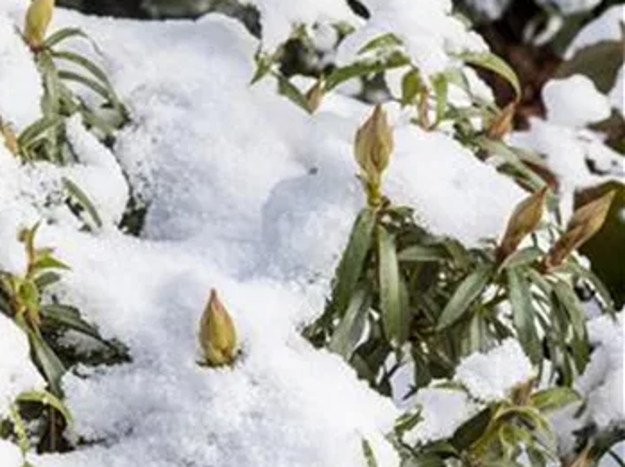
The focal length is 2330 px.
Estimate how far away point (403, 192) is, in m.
1.346
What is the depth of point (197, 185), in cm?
144.9
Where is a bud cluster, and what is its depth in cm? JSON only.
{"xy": [373, 152], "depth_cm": 130.9}
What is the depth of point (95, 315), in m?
1.340
